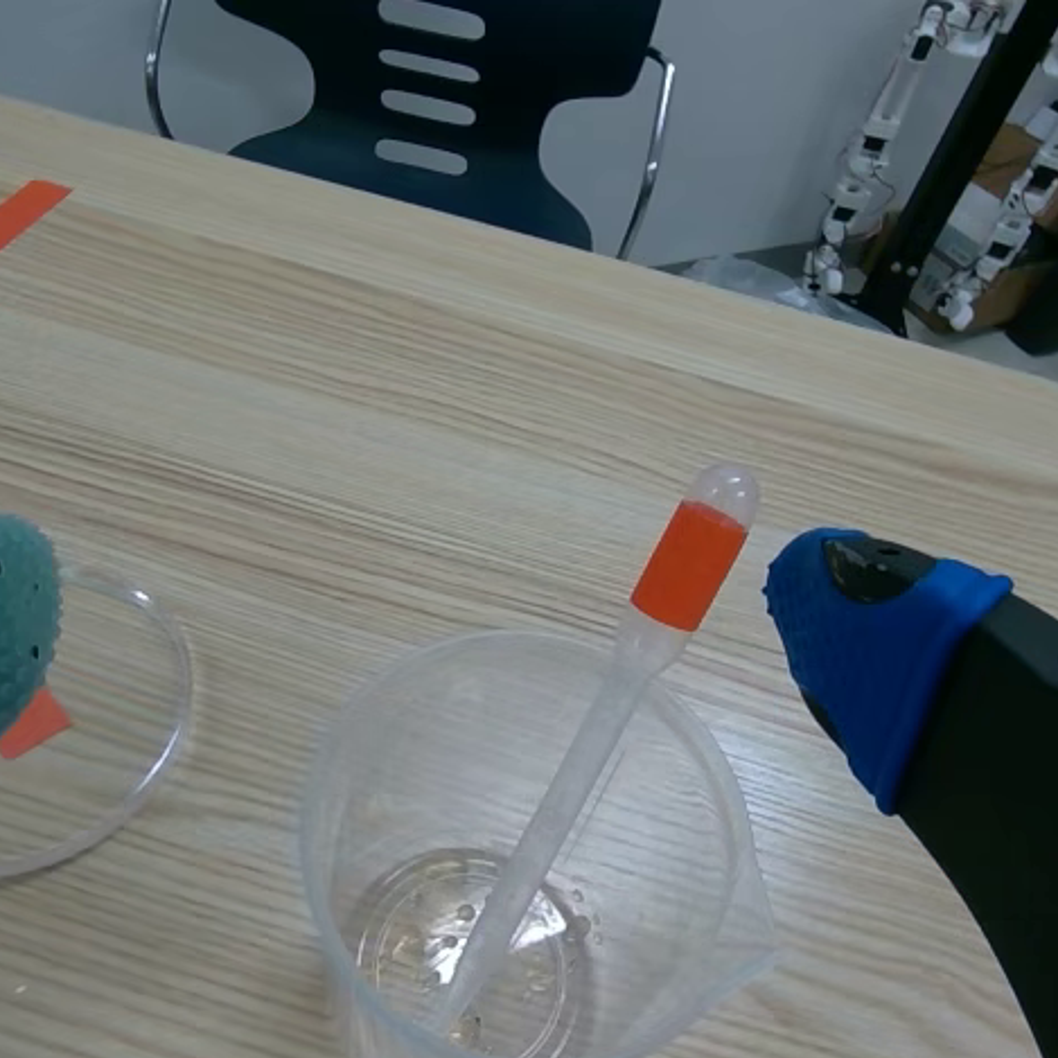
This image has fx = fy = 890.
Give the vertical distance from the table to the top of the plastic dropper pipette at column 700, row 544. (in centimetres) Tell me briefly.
It reaches 13.2 cm.
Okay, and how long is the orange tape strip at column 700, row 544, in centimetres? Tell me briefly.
That's around 2.2 cm.
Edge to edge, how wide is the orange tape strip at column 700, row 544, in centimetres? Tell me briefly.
I'd estimate 1.3 cm.
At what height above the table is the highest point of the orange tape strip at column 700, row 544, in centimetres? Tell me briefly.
Its top is 13.0 cm up.
